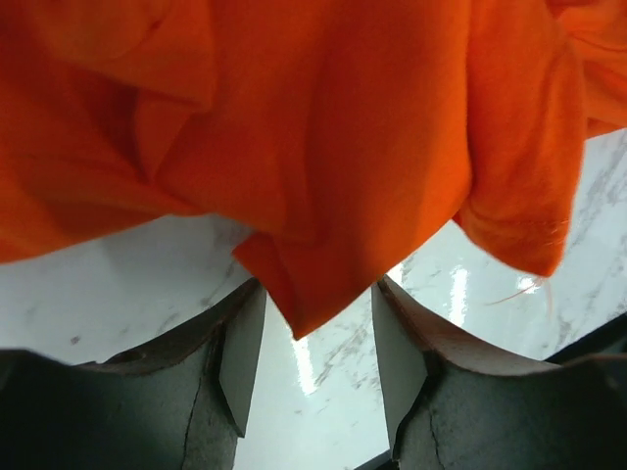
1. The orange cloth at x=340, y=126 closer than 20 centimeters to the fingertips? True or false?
true
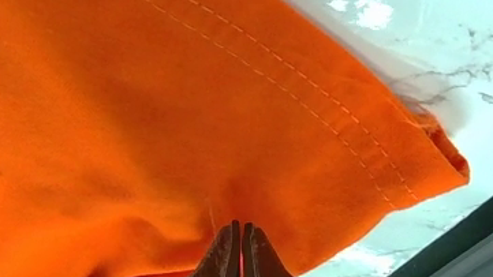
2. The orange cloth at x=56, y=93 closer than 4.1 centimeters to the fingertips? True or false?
false
